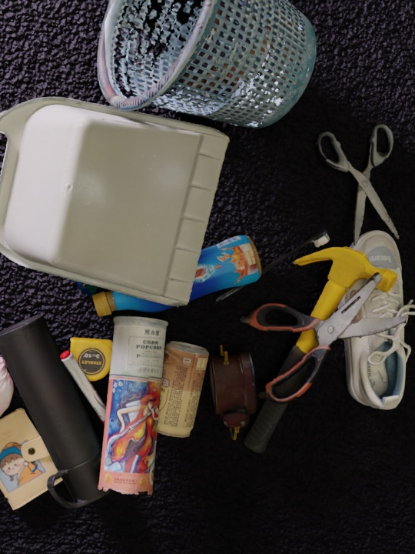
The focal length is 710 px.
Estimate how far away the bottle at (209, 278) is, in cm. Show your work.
Edges: (95, 309), (258, 254)
Physical size across the line of sight ≈ 22.3 cm
Apparent size = sqrt((258 - 95)^2 + (309 - 254)^2) = 172 px
Distance = focal length * physical size / apparent size = 710 * 22.3 / 172 = 92.1 cm
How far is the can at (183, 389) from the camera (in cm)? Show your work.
Edges: (188, 343), (174, 437)
Physical size across the line of sight ≈ 12.5 cm
Apparent size = sqrt((188 - 174)^2 + (437 - 343)^2) = 95 px
Distance = focal length * physical size / apparent size = 710 * 12.5 / 95 = 93.4 cm
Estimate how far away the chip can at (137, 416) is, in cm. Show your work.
Edges: (141, 317), (124, 494)
Physical size across the line of sight ≈ 22.4 cm
Apparent size = sqrt((141 - 124)^2 + (494 - 317)^2) = 178 px
Distance = focal length * physical size / apparent size = 710 * 22.4 / 178 = 89.3 cm
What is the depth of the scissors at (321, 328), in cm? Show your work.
Edges: (274, 401), (401, 313)
Physical size across the line of sight ≈ 19.9 cm
Apparent size = sqrt((401 - 274)^2 + (401 - 313)^2) = 155 px
Distance = focal length * physical size / apparent size = 710 * 19.9 / 155 = 91.2 cm
